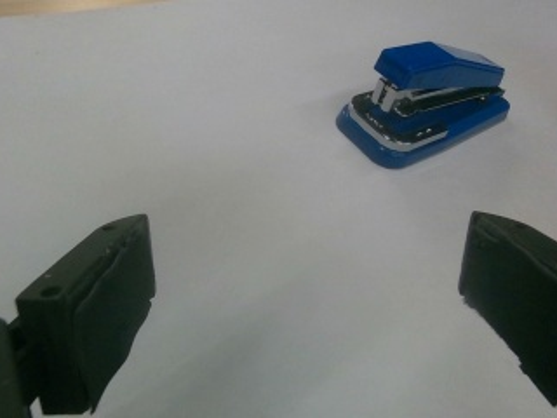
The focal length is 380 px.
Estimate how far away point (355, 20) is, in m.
0.365
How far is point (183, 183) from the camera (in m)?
0.200
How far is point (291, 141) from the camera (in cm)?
23.4
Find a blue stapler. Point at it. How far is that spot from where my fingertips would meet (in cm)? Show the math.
Where the fingertips would meet: pixel (302, 234), depth ≈ 11.4 cm
Blue stapler: pixel (434, 100), depth ≈ 23.7 cm
Ahead = object depth - fingertip depth = 23.7 - 11.4 = 12.3 cm
Right of the fingertips ≈ 9.4 cm
Down from the fingertips ≈ -7.6 cm
Total distance = √(ahead² + right² + down²) = √(12.3² + 9.4² + (-7.6)²) = 17.2 cm
